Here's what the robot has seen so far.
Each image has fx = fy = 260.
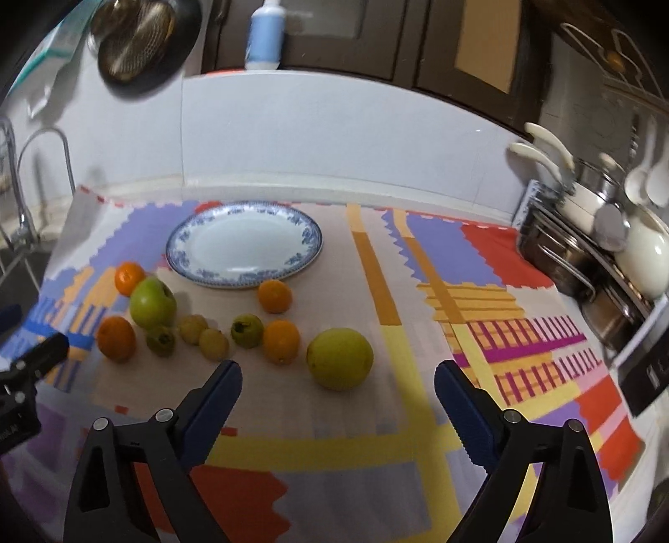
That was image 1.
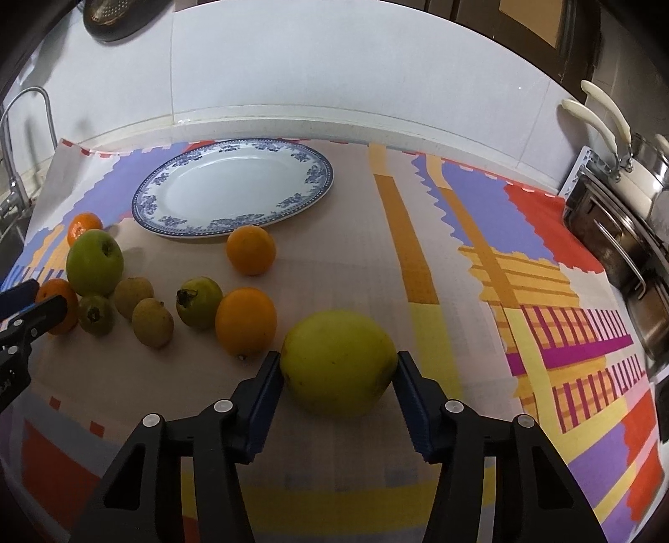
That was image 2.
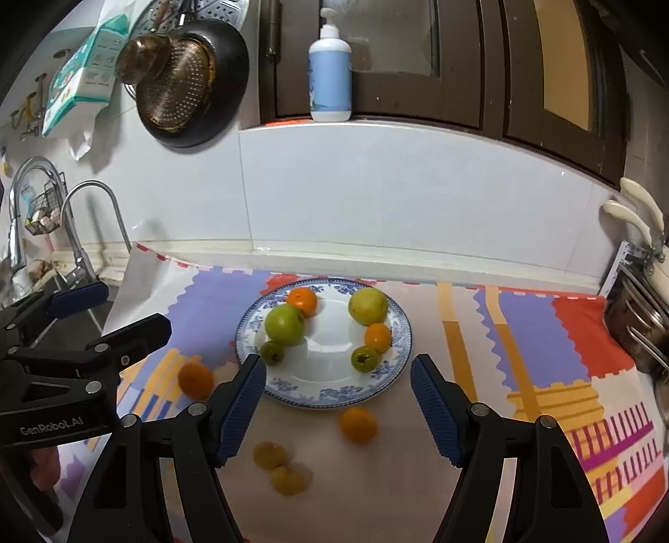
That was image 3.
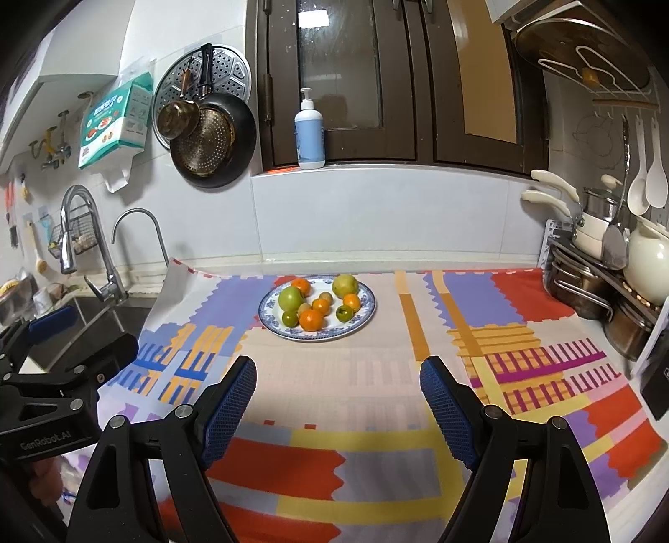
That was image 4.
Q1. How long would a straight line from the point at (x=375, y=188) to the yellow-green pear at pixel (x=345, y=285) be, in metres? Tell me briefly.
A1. Around 0.210 meters, point to point.

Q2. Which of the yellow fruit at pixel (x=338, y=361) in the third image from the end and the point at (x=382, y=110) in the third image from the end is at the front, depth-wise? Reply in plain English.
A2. the yellow fruit at pixel (x=338, y=361) in the third image from the end

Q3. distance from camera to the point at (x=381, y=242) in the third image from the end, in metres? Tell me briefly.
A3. About 0.202 meters from the camera.

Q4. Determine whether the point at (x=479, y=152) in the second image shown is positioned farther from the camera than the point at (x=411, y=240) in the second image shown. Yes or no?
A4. Yes

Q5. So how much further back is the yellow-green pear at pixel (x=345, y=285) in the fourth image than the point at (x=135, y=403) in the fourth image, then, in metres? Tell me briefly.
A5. Around 0.214 meters, I think.

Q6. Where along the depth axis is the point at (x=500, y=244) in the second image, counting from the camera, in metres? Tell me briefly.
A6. Depth: 0.235 meters.

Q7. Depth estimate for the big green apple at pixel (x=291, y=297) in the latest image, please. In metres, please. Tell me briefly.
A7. Maybe 0.444 meters.

